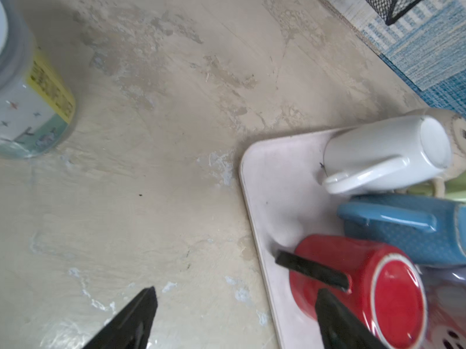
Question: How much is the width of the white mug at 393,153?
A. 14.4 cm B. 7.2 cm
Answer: B

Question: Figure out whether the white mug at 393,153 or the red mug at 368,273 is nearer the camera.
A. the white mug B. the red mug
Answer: B

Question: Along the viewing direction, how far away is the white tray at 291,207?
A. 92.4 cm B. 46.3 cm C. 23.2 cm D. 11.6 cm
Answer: C

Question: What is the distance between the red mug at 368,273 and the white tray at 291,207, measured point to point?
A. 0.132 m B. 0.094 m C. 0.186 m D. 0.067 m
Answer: B

